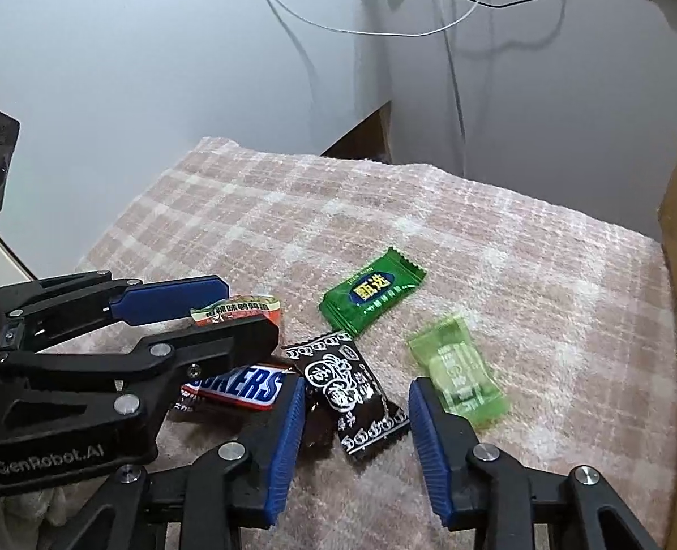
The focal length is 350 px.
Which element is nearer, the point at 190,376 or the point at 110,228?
the point at 190,376

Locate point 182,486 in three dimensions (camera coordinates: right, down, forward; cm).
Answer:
(-3.7, 4.8, 6.4)

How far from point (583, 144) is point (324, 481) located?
577 mm

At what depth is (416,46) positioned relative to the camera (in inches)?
19.35

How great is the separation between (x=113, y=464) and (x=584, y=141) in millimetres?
623

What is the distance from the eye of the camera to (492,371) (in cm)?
11.9

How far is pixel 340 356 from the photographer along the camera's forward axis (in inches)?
4.91

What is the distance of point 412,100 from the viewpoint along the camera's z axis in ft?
1.90

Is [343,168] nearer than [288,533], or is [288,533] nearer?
[288,533]

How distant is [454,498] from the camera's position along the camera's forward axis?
61 mm

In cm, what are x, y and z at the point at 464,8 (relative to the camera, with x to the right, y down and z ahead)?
(18.3, -41.0, 38.9)

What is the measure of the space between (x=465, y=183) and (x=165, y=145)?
286mm

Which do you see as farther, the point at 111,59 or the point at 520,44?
the point at 520,44

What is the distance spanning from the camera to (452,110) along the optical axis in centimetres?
54.3

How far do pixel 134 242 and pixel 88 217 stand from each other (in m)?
0.09

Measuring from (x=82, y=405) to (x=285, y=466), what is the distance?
5.5 centimetres

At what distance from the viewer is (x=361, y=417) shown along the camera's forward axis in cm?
10.9

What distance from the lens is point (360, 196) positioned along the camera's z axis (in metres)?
0.20

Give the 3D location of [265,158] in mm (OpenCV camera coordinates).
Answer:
(-58, -93, 264)

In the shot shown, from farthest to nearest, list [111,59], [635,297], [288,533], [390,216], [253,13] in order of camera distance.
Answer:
[253,13], [111,59], [390,216], [635,297], [288,533]

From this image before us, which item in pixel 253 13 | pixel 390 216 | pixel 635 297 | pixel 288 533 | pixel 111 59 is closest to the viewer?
pixel 288 533

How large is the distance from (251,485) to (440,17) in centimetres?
60.7

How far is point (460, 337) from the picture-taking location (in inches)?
5.08
